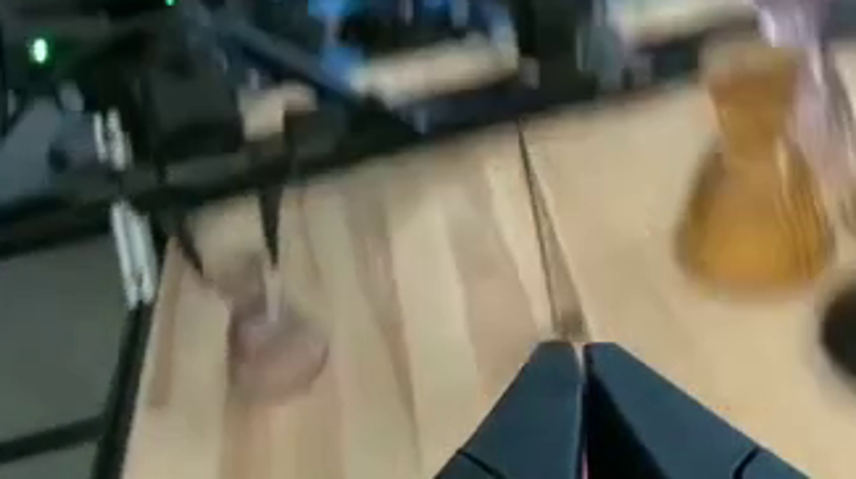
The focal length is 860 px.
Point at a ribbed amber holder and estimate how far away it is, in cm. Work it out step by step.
Location: (757, 238)
Endpoints: (754, 40), (754, 288)
Apparent size = 288 - 40 = 248 px
Actual size ≈ 10.0 cm
Depth = focal length · actual size / apparent size = 860 · 10.0 / 248 = 34.7 cm
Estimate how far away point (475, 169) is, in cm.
73.0
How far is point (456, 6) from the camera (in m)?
2.410
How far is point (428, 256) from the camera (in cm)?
64.7
